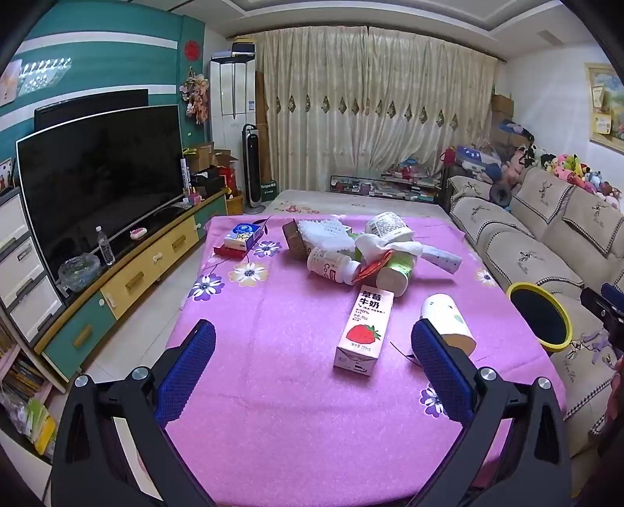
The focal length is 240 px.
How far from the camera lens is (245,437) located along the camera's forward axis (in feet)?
0.61

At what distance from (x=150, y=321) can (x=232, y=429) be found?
134.0cm

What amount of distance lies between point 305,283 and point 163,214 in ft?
5.51

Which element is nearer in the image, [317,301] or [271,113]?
[317,301]

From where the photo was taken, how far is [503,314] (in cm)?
32.0

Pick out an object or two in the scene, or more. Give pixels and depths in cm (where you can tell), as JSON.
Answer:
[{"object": "white paper cup", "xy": [449, 322], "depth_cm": 24.8}, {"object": "pink strawberry milk carton", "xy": [361, 328], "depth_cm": 27.3}, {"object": "TV", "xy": [98, 183]}, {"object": "bin", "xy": [540, 316]}, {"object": "pink flowered tablecloth", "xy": [273, 351], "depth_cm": 28.6}, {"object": "blue tissue box", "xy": [244, 236], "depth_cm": 48.3}]

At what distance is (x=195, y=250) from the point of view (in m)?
1.84

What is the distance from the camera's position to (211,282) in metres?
0.40

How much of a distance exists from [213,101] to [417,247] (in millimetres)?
2618

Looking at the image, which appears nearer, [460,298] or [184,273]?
[460,298]

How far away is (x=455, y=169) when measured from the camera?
6.684 ft

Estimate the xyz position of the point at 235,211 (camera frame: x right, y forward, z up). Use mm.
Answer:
(-759, 2356, 474)

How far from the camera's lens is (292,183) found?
299.9cm

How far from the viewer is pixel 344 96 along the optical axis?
2.37 m

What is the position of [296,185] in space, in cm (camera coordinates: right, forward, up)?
(-16.2, 300.4, 92.8)

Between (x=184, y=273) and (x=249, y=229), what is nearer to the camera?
(x=249, y=229)

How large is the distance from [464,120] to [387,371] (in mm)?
3138

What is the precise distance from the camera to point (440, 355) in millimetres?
75
